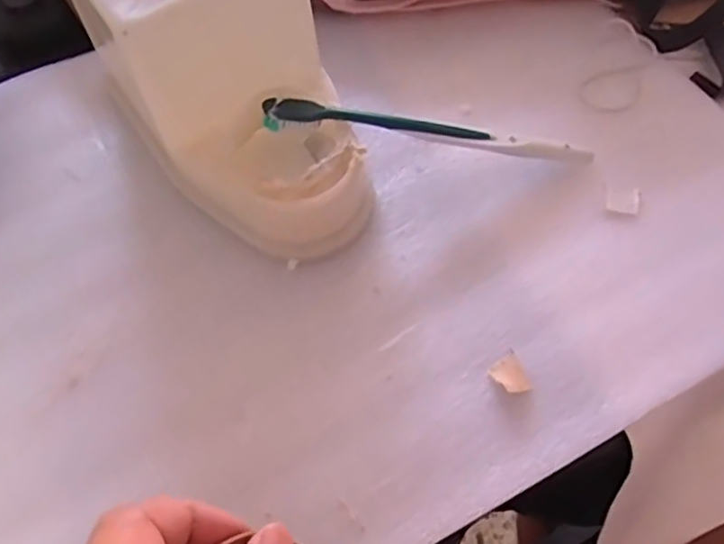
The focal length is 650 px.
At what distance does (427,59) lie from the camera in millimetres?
421

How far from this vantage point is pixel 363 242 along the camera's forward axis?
357mm

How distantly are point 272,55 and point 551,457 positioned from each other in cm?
23.6

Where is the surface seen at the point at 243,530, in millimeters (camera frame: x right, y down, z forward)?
(-42, 92, 231)

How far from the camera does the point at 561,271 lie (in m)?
0.34

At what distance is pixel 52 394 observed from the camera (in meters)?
0.32

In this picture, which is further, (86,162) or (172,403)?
(86,162)

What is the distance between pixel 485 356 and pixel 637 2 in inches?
11.46

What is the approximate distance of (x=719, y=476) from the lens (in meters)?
0.47

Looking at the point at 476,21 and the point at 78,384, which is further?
the point at 476,21

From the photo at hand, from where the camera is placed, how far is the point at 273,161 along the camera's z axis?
362 millimetres

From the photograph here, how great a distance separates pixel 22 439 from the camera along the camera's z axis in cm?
31.3

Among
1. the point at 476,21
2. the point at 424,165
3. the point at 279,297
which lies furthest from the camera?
the point at 476,21

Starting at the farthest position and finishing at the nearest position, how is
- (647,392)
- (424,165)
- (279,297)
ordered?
1. (424,165)
2. (279,297)
3. (647,392)

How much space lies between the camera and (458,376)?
1.032ft

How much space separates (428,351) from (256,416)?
89 millimetres

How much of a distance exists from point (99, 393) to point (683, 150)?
0.35 metres

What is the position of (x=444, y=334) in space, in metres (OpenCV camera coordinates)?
(0.042, 0.032, 0.326)

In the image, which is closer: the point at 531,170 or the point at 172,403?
the point at 172,403

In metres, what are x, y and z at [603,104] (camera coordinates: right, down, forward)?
(0.150, -0.104, 0.398)

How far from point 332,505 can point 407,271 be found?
0.12m

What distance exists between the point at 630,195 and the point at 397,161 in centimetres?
13.3

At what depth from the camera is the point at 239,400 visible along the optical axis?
0.32 meters
